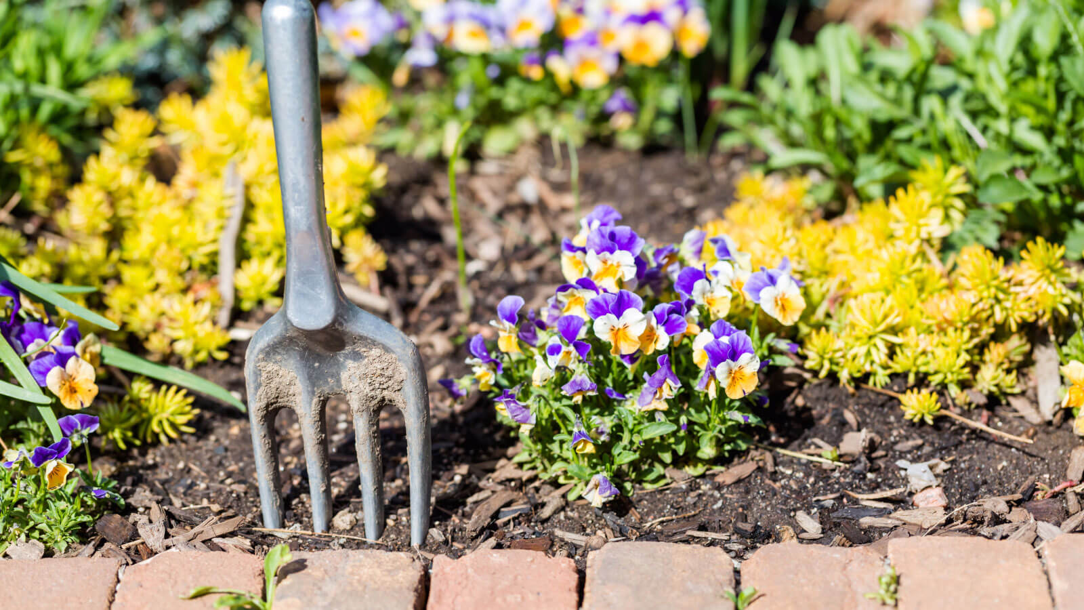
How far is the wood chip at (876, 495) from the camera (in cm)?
169.6
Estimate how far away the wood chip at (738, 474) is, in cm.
171.3
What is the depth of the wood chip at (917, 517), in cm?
166.9
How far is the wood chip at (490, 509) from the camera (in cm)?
169.8
